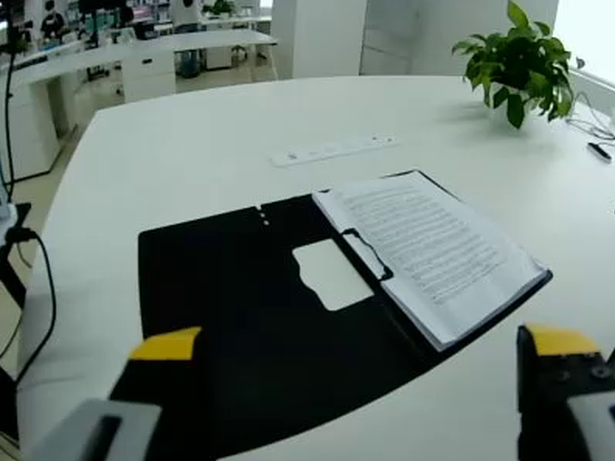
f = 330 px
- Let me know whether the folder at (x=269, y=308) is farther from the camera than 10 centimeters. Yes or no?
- yes
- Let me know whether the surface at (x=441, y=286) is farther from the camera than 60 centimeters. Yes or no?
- no
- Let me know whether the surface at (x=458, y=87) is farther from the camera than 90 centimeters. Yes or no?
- yes
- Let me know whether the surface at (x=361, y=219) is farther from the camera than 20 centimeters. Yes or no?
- yes
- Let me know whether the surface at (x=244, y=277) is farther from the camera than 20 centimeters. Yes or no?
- yes
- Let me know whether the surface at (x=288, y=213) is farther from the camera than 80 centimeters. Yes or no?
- no
